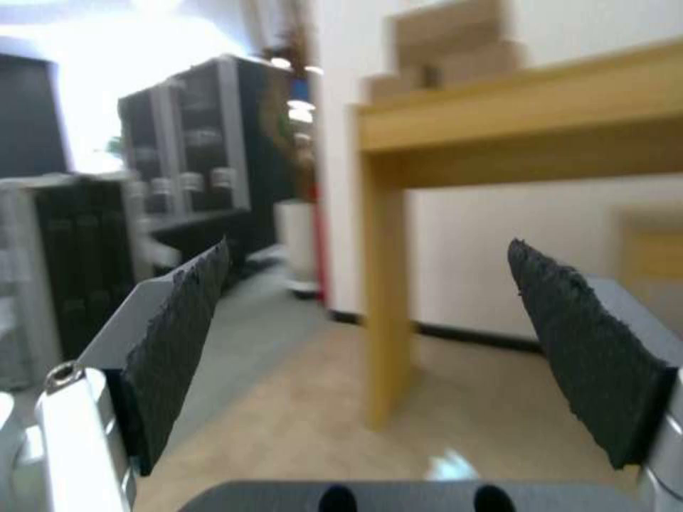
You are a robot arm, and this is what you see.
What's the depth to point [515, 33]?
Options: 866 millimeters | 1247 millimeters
1247 millimeters
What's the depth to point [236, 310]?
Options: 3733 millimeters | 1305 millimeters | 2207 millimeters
2207 millimeters
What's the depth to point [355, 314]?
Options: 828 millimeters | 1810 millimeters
1810 millimeters
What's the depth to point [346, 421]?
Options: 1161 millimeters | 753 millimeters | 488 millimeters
1161 millimeters
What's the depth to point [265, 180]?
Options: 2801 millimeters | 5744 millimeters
2801 millimeters
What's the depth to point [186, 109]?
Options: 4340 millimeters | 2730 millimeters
2730 millimeters
